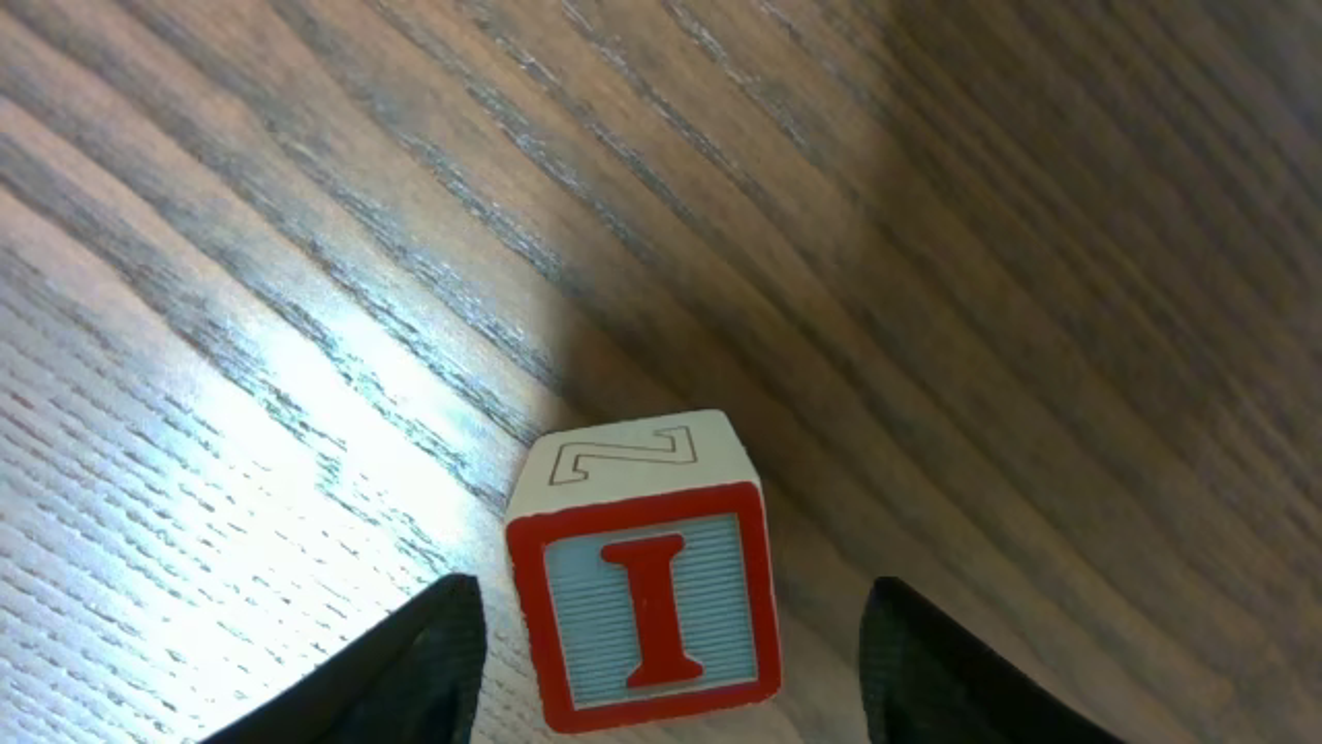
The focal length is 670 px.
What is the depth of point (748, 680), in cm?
8.2
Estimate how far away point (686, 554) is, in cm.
7.7
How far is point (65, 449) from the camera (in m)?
0.100
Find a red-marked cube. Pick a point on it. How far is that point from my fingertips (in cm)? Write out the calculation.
Where the fingertips would meet: pixel (660, 610), depth ≈ 9.5 cm
Red-marked cube: pixel (635, 517), depth ≈ 7.7 cm
Forward = object depth − fingertip depth = 7.7 − 9.5 = -1.8 cm
Right of the fingertips ≈ -0.3 cm
Down from the fingertips ≈ -1.7 cm
Total distance = √(forward² + right² + down²) = √((-1.8)² + (-0.3)² + (-1.7)²) = 2.5 cm
